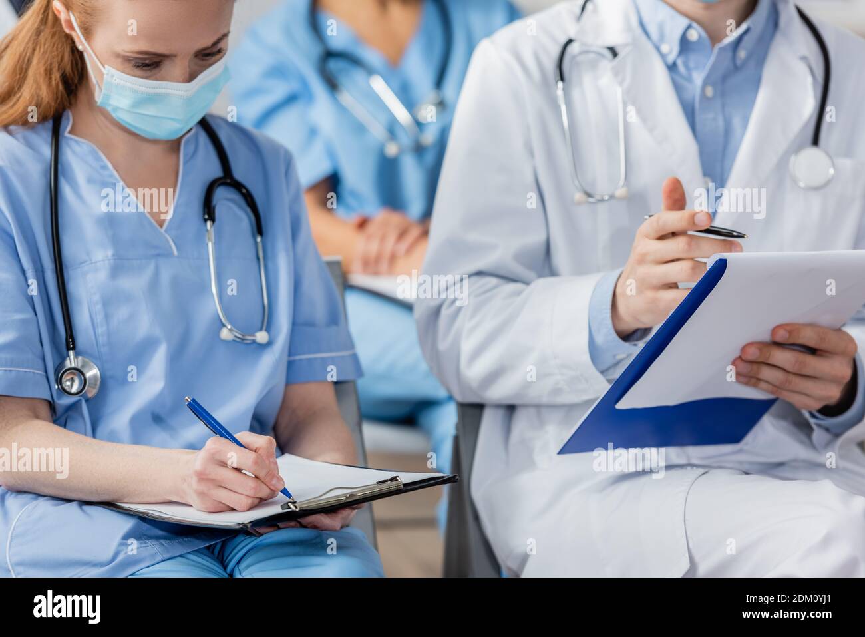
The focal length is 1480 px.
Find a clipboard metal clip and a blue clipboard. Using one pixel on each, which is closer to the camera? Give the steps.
Clipboard metal clip: pixel (346, 496), depth ≈ 156.9 cm
Blue clipboard: pixel (671, 417), depth ≈ 180.3 cm
Comparison: 156.9 < 180.3
Closer to the camera: clipboard metal clip
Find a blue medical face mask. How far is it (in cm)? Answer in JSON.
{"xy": [156, 98], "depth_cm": 176.9}
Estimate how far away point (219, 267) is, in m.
1.83
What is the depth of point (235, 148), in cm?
194.1
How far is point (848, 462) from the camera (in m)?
1.90
